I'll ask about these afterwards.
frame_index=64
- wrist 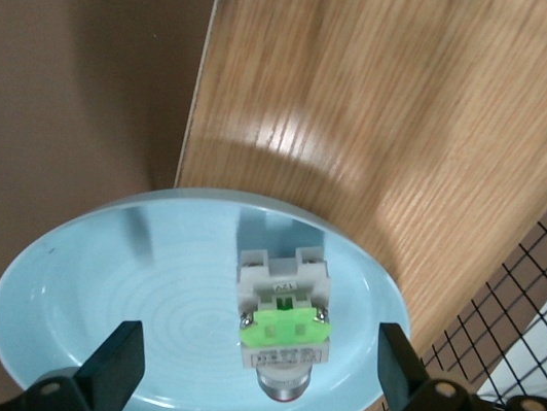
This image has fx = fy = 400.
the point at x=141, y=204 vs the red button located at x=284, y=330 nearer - The point at x=141, y=204
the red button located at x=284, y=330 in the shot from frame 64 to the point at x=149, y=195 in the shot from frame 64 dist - 2.9 inches
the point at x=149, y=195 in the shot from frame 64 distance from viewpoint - 5.6 inches
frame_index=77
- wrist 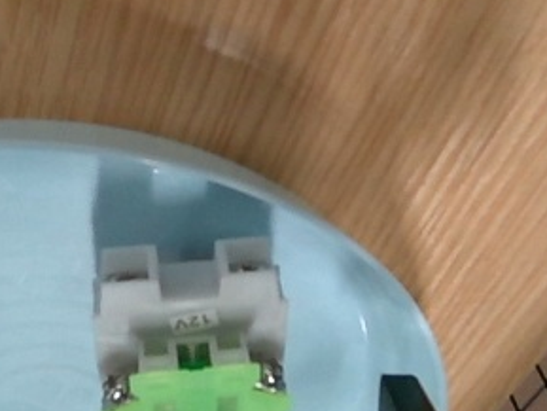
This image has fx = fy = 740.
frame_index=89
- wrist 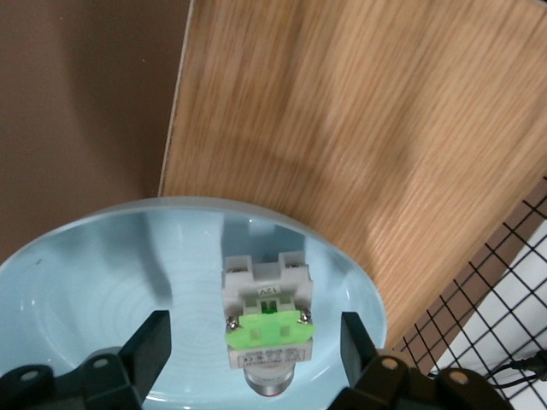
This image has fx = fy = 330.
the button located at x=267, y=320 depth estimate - 5.1 inches
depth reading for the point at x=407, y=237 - 6.0 inches
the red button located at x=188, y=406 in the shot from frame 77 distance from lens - 5.6 inches
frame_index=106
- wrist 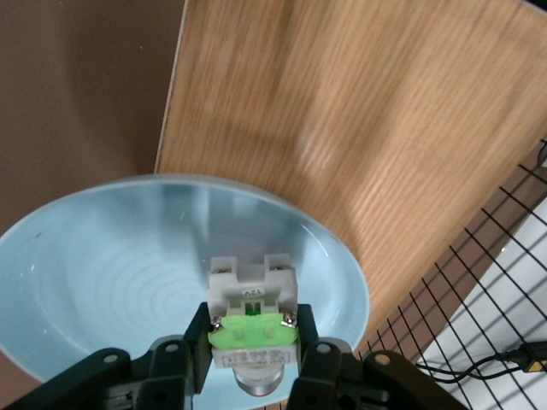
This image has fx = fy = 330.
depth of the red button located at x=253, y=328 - 5.2 inches
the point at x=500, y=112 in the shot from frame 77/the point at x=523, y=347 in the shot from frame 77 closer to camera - The point at x=500, y=112 in the shot from frame 77
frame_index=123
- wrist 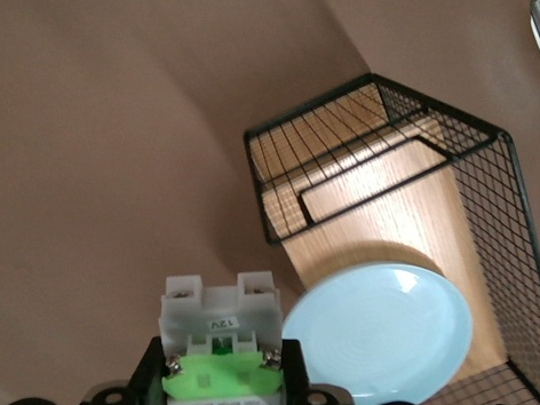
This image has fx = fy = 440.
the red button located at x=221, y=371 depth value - 5.0 inches
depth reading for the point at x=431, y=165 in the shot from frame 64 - 5.9 inches
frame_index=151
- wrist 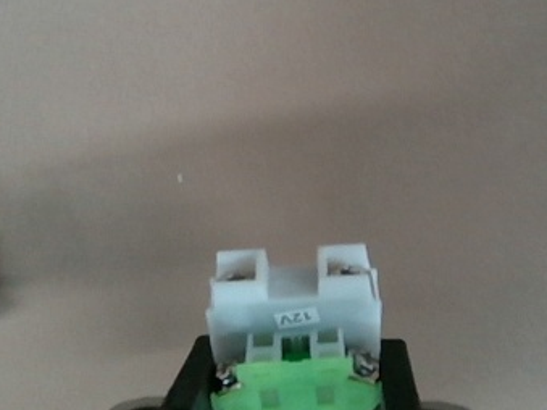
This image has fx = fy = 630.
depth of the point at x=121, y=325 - 9.9 inches
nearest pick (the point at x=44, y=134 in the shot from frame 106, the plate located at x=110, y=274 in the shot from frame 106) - The plate located at x=110, y=274 in the shot from frame 106
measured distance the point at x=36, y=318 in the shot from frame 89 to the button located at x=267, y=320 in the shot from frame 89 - 4.5 inches
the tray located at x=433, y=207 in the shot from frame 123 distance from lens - 15.0 inches
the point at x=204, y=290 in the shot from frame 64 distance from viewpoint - 7.3 inches
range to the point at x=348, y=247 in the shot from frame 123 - 15.3 inches
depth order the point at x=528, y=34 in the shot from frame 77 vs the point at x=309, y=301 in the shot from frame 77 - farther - The point at x=309, y=301 in the shot from frame 77
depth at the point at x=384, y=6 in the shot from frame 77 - 5.0 inches
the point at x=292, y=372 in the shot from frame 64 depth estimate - 6.9 inches
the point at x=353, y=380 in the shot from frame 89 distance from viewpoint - 4.8 inches
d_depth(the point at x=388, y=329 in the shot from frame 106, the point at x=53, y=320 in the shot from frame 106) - 12.6 inches
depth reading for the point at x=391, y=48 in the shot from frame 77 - 5.3 inches
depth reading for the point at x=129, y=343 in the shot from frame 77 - 5.5 inches
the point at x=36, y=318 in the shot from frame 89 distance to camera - 6.2 inches
